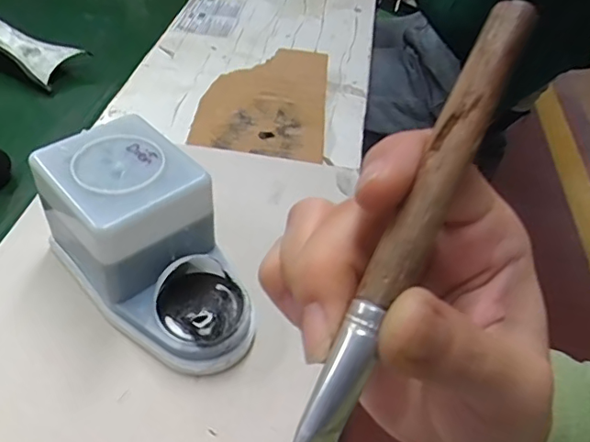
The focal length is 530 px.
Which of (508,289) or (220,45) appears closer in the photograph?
(508,289)

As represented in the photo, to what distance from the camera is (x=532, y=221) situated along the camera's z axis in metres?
1.80

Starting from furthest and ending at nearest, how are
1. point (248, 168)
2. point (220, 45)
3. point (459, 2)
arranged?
1. point (459, 2)
2. point (220, 45)
3. point (248, 168)

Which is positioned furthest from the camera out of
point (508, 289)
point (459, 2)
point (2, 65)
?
point (459, 2)

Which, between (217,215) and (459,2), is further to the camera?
(459,2)

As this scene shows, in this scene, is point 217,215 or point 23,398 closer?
point 23,398

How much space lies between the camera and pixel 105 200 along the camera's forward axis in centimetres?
35.0

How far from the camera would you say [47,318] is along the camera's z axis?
15.36 inches

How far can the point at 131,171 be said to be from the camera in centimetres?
37.4

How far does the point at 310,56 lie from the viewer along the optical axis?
2.305 feet

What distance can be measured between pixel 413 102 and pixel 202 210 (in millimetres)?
758

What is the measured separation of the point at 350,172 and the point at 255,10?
1.348 ft

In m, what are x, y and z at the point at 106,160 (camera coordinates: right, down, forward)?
(-0.139, -0.044, 0.379)

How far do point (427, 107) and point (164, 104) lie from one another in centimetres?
59.6

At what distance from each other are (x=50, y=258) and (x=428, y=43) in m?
0.85

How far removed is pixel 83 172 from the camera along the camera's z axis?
366 millimetres

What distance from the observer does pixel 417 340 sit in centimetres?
11.6

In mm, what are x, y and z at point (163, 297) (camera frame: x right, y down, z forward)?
(-99, 58, 390)

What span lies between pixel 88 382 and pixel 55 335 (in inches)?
1.90

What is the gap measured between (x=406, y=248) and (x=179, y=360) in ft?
0.92

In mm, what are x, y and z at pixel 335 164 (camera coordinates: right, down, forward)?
(42, -60, 563)

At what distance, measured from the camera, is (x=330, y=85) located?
693 millimetres

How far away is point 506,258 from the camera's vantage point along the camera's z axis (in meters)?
0.16
